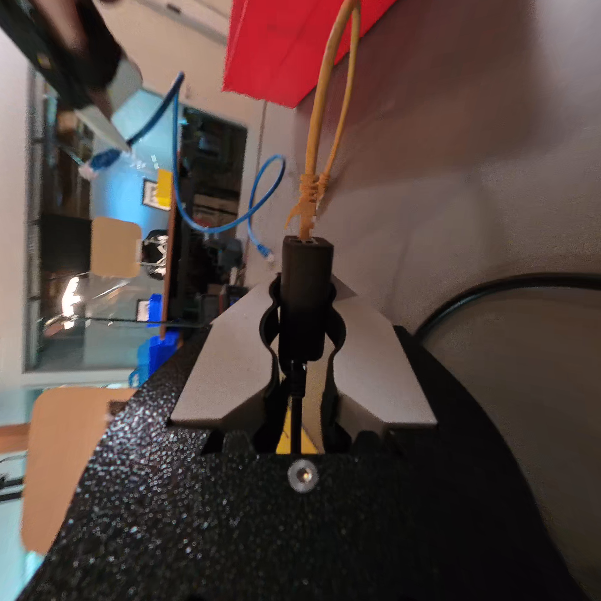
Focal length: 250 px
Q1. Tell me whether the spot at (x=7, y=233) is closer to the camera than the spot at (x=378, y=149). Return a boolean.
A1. false

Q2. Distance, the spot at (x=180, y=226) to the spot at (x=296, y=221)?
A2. about 1.62 meters

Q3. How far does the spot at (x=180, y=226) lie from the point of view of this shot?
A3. about 1.69 meters

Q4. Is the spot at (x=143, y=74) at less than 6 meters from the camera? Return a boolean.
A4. true

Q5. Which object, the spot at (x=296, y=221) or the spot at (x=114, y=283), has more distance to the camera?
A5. the spot at (x=114, y=283)

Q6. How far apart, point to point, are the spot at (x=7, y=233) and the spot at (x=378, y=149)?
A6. about 4.34 meters

